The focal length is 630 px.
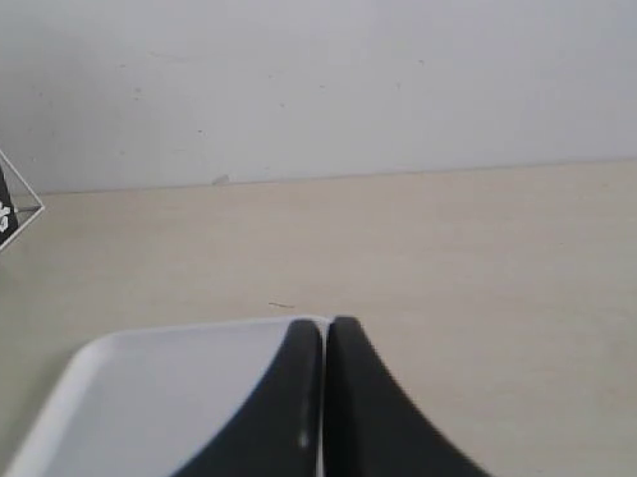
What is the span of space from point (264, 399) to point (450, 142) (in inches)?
27.31

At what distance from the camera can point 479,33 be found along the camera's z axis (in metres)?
0.675

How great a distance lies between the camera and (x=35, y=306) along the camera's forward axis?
0.603 metres

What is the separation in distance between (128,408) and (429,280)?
26.6cm

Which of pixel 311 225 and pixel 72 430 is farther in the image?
pixel 311 225

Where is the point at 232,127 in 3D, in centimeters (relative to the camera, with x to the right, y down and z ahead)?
(-10.5, -13.5, 76.0)

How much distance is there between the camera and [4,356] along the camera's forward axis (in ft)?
1.767

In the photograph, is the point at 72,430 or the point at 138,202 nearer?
the point at 72,430

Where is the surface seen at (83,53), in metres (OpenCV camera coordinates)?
(-0.270, -0.214, 0.723)

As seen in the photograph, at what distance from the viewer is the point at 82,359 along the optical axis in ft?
1.646

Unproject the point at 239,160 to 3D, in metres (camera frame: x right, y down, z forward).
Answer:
(-0.098, -0.098, 0.785)

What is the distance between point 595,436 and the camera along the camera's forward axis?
0.390m

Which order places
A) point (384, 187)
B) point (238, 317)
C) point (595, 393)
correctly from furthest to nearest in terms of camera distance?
point (384, 187) > point (238, 317) > point (595, 393)

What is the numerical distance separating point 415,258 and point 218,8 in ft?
1.148

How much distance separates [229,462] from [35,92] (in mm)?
784

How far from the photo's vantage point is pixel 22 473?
1.337 ft

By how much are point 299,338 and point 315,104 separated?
0.649 meters

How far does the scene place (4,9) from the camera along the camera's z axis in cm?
70.3

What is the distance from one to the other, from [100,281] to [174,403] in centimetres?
22.0

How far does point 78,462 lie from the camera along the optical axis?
0.420 metres

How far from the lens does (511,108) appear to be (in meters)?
0.718

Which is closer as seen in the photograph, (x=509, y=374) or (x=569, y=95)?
(x=509, y=374)

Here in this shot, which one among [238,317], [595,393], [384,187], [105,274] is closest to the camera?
[595,393]
